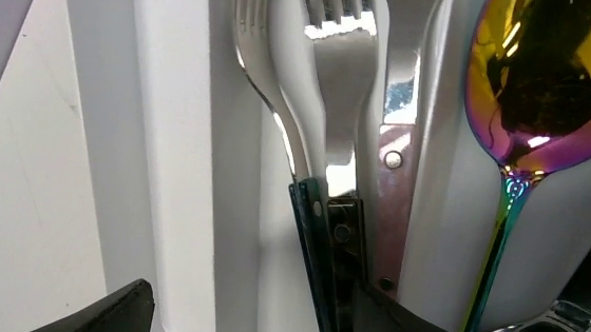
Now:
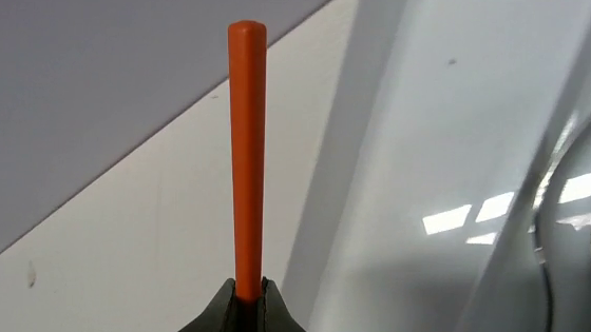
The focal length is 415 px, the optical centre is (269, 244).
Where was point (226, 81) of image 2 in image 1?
[26, 18]
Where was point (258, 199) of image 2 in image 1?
moved
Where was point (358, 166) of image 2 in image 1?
[136, 64]
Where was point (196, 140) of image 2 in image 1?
[25, 87]
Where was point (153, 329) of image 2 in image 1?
[55, 282]
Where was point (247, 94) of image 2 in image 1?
moved
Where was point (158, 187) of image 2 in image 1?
[14, 144]
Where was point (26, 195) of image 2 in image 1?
out of view
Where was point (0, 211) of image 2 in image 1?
out of view
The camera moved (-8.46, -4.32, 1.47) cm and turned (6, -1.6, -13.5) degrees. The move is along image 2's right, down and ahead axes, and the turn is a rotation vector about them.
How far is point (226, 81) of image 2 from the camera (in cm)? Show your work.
In image 1: (26, 18)
Lens distortion: small
With the camera's turn undone = (26, 18) rotated by (-6, 1.6, 13.5) degrees = (104, 29)
Shift in x = 104 - 226 = -122 px
Pixels from centre = 104 - 269 = -165 px
Depth = (focal length · move right - pixels from centre · move ahead) / shift = (415 · (-8.46) - (-165) · 1.47) / (-122) = (-3510.9 - (-242.55)) / (-122) = -3268.35 / (-122) = 26.8 cm
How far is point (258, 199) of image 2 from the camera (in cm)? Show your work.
In image 1: it moved, so can't triangulate
Estimated depth ≈ 10.0 cm
